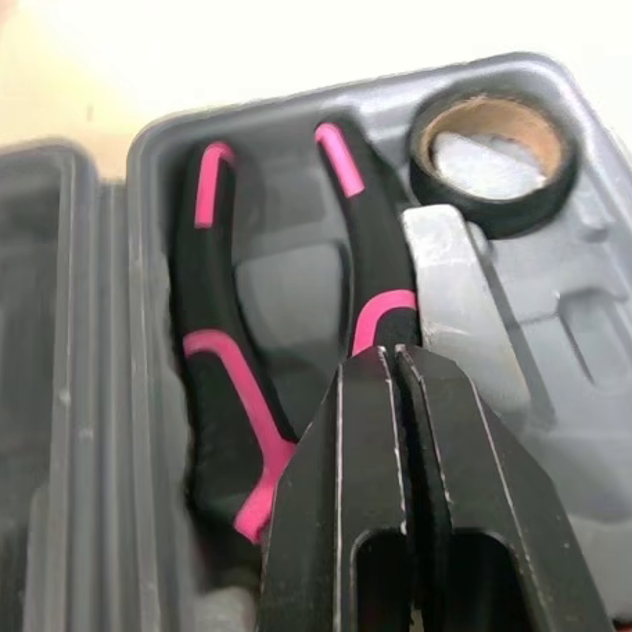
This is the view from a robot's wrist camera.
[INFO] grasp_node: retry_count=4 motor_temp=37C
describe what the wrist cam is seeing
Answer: A grey molded plastic case sits on a pale surface, holding a tool with black and pink handles, a roll of black tape and a flat silver-grey piece. The dark gripper jaws come in from the bottom and cover part of the tool.
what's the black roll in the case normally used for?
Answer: It's tape, normally used for wrapping, insulating or sticking things together.
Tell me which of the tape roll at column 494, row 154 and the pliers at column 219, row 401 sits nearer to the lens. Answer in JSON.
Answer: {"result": "pliers"}
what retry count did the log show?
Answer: 4 retries
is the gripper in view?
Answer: Yes, its dark jaws are at the bottom of the frame.
